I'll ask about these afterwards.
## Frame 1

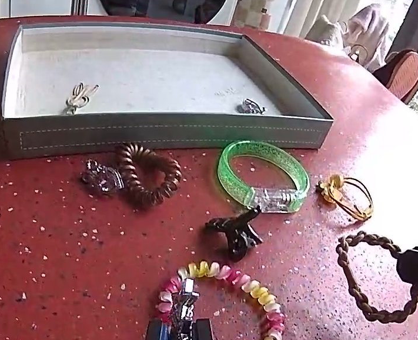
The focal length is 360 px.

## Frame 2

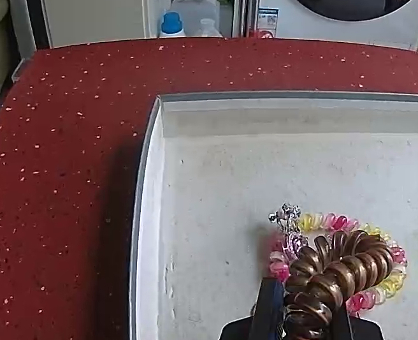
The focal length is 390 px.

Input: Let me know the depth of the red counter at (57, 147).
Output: 280 mm
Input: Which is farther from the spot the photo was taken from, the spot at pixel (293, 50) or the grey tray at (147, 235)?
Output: the spot at pixel (293, 50)
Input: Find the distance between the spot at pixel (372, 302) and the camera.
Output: 168 mm
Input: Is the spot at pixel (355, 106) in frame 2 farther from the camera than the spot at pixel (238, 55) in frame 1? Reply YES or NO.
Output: NO
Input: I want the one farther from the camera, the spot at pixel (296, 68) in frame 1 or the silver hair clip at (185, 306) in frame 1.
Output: the spot at pixel (296, 68) in frame 1
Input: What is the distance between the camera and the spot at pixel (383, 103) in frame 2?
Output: 254 mm
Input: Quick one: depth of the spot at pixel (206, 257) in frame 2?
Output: 209 mm
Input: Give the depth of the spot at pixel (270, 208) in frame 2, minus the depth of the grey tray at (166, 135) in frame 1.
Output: -52 mm
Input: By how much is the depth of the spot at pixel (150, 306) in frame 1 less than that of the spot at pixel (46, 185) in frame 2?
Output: 71 mm
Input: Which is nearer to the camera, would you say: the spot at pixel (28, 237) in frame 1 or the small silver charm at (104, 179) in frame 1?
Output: the spot at pixel (28, 237) in frame 1
